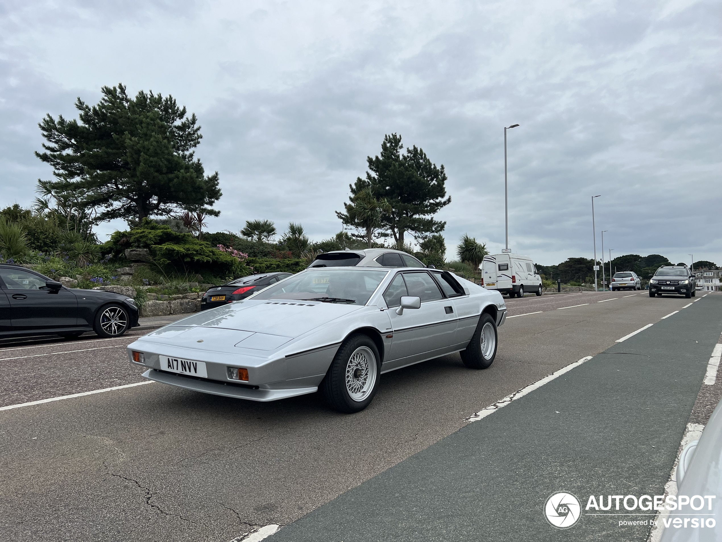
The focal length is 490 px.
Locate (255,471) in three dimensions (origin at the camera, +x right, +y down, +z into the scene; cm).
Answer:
(-66, 126, 306)

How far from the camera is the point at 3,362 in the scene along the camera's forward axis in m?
6.62

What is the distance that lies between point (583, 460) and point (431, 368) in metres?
3.11

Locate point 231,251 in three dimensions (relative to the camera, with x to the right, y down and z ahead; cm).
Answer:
(-626, -92, 2359)

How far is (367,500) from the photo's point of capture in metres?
2.69

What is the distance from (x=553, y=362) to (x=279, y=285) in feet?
12.7

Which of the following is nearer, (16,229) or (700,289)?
(16,229)

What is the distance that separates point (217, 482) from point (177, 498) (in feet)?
0.85

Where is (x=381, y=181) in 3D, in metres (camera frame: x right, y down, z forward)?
(1.80, -7.95, 43.22)

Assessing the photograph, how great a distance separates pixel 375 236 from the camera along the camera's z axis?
41.6 m

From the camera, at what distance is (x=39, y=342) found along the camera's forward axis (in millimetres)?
9117

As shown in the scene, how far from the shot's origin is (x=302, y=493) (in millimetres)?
2785

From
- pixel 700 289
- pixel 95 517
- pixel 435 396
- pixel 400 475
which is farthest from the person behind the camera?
pixel 700 289

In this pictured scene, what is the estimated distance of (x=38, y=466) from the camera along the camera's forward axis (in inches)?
123

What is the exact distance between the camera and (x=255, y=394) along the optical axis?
3625 millimetres

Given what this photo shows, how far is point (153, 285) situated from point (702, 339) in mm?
15913

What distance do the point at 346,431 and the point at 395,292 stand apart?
1.71 m

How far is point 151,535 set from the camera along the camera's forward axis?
7.67 feet

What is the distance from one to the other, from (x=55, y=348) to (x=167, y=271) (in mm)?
10643

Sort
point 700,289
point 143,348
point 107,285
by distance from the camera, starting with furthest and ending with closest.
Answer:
point 700,289
point 107,285
point 143,348

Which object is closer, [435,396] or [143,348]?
[143,348]

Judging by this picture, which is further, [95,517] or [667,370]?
[667,370]

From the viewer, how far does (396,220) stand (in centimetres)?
4153
